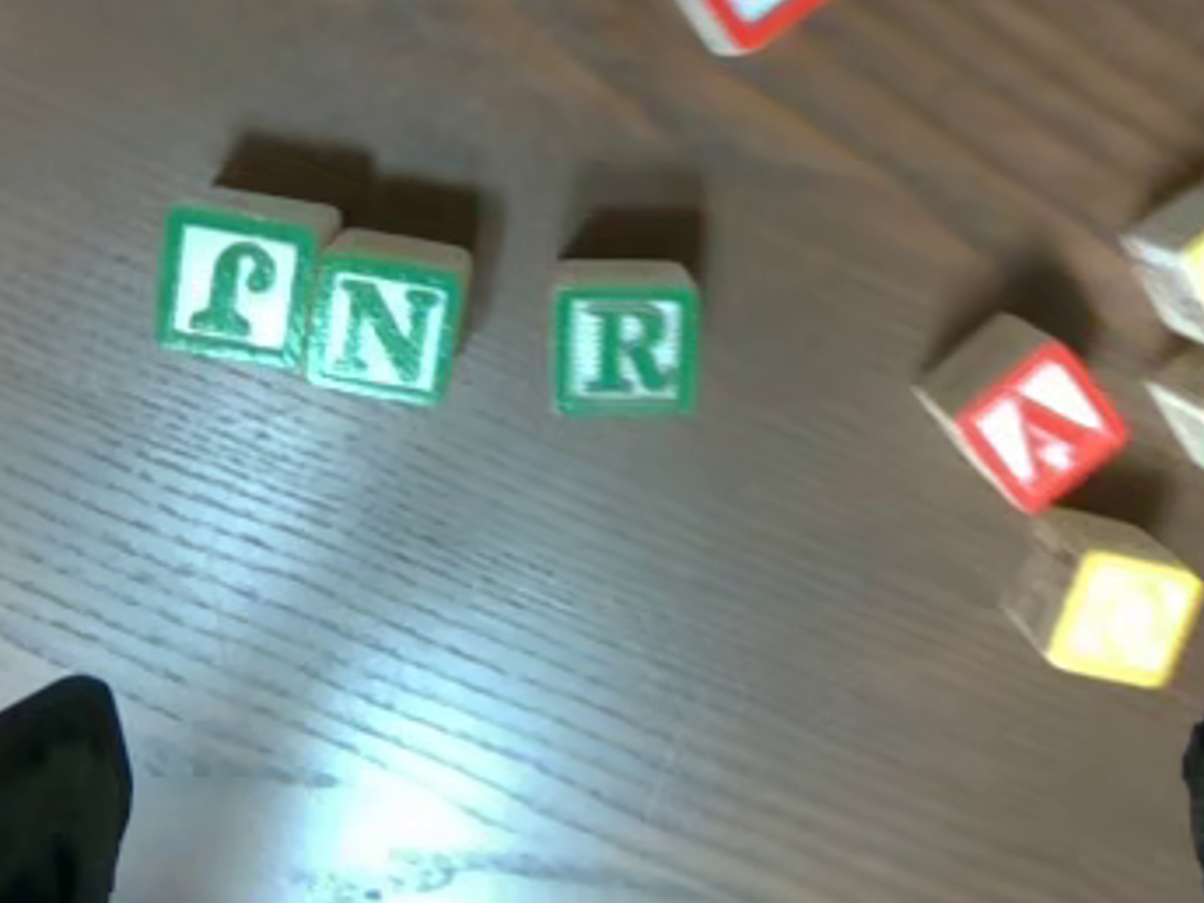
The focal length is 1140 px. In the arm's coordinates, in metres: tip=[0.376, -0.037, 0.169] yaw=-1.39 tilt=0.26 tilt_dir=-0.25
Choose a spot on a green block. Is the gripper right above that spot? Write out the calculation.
Green block: pixel (628, 302)
Spot straight below the gripper: (565, 351)
Gap right in the picture ≈ 0.013 m
Gap up in the picture ≈ 0.011 m
Picture right, in the arm's axes = (cos(yaw), sin(yaw)) = (cos(-1.39), sin(-1.39)) = (0.180, -0.984)
Picture up, in the arm's axes = (-sin(yaw), cos(yaw)) = (0.984, 0.180)
Move = gap right × picture right + gap up × picture up = 0.013 × (0.180, -0.984) + 0.011 × (0.984, 0.180) = (0.013, -0.011) m
Goal = tip + move = (0.376, -0.037) + (0.013, -0.011) = (0.389, -0.048) m
Length of the move = √(0.013² + (-0.011)²) = 0.017 m
Lined up (within 0.02 m)? 0.017 < 0.02, so yes
